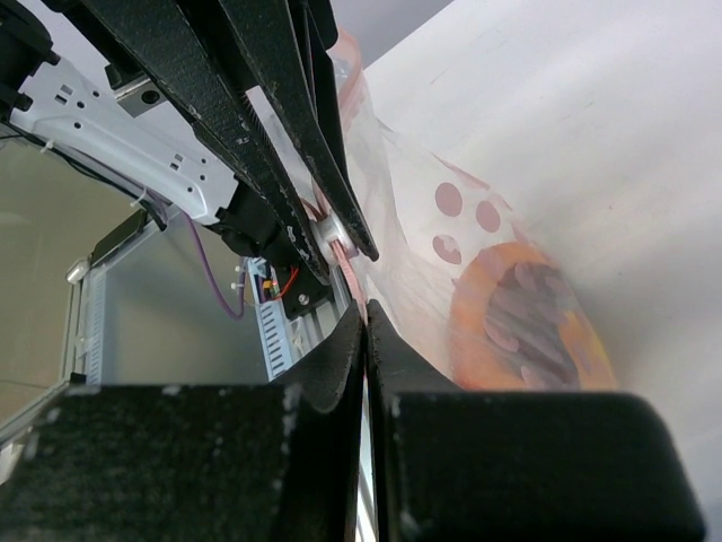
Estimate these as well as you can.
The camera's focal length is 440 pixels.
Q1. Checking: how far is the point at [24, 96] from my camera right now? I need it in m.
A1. 0.365

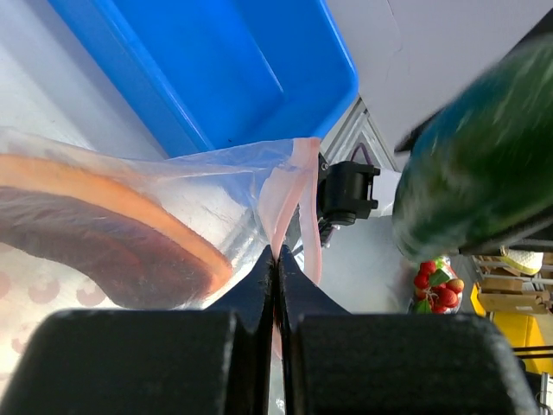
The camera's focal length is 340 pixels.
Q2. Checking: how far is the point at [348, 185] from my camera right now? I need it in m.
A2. 0.479

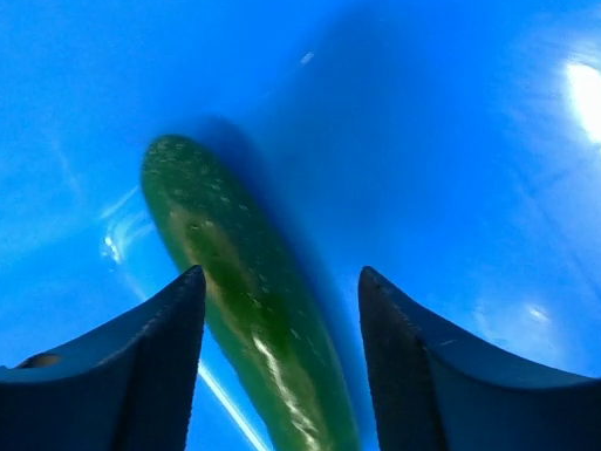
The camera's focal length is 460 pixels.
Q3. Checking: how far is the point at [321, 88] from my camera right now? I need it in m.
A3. 0.174

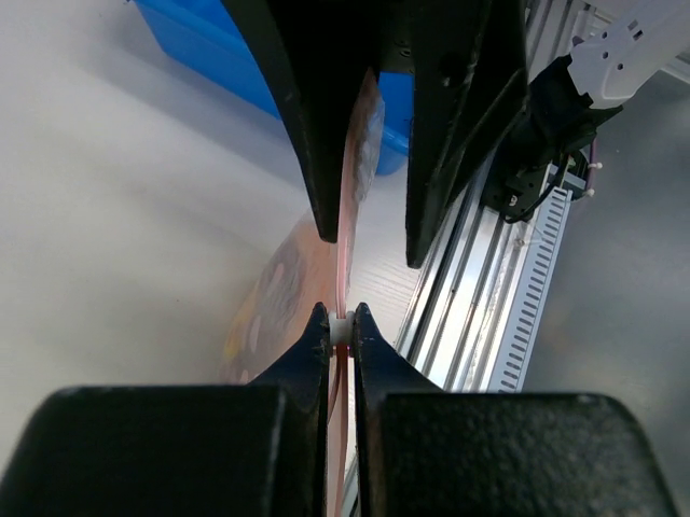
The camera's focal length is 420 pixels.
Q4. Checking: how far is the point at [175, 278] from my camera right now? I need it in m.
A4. 0.445

